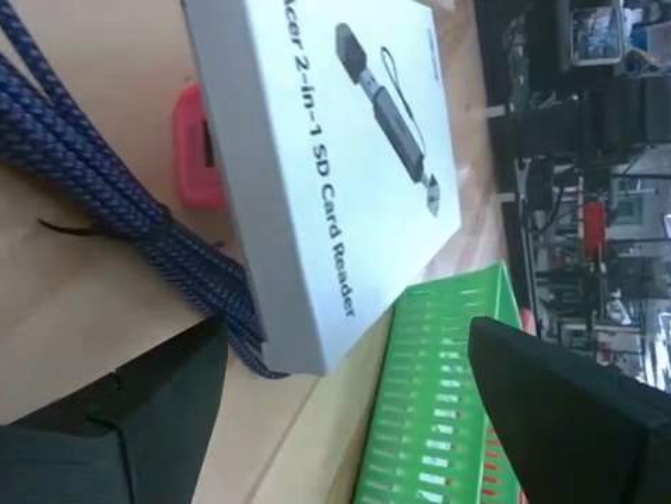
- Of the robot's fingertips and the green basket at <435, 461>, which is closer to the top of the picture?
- The robot's fingertips
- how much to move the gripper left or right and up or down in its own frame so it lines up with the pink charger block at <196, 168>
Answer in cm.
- Left: 4.0 centimetres, up: 3.5 centimetres
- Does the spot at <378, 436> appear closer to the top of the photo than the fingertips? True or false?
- False
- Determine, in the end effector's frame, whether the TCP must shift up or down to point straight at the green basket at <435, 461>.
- Down
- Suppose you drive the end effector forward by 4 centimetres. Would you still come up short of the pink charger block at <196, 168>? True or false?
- False
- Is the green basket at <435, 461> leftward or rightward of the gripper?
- Right
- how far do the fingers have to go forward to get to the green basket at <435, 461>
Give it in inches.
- 2.1 inches
